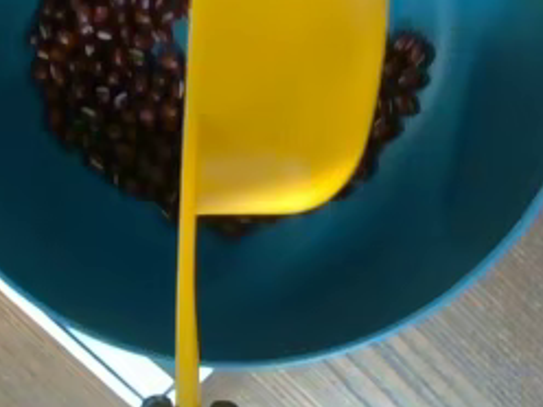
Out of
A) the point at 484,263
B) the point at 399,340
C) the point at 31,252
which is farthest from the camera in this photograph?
the point at 399,340

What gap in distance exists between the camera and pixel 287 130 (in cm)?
10.7

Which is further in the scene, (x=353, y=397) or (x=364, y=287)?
(x=353, y=397)

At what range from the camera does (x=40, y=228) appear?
0.646 ft

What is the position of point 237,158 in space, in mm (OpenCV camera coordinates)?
(-5, -7, 107)

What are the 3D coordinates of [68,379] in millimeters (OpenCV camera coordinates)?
(-87, 75, 299)

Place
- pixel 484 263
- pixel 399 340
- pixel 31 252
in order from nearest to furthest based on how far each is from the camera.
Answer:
pixel 484 263 < pixel 31 252 < pixel 399 340

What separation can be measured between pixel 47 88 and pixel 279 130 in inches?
5.29

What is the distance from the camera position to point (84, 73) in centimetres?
21.8

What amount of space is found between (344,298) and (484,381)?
4.60 inches

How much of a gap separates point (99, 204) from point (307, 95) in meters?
0.13

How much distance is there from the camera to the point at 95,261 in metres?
0.20

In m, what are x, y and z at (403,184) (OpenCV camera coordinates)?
(0.039, -0.006, 0.218)

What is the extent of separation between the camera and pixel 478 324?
27.7 centimetres

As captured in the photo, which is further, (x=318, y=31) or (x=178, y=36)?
(x=178, y=36)

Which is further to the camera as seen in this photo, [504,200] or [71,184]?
[71,184]

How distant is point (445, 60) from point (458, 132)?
0.02 meters

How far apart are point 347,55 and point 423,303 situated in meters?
0.08

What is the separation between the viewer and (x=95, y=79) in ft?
0.72

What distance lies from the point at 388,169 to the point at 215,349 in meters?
0.08

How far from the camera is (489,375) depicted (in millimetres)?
281

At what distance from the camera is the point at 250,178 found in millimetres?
109

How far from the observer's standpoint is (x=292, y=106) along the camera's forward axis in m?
0.11
